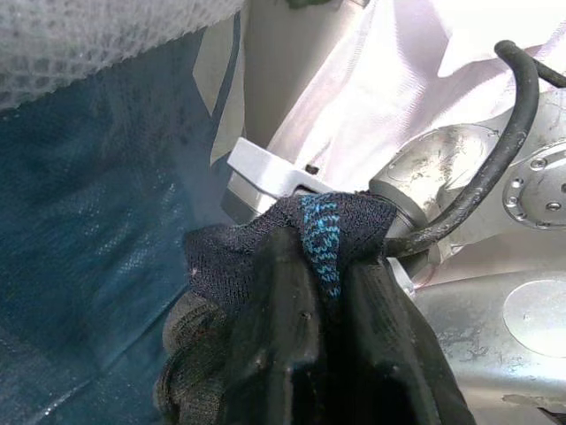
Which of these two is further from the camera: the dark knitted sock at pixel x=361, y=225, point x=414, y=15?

Point x=414, y=15

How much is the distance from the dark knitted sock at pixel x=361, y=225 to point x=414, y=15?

~29.5 cm

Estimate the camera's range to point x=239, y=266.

~10.3 cm

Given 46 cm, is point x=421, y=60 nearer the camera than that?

Yes

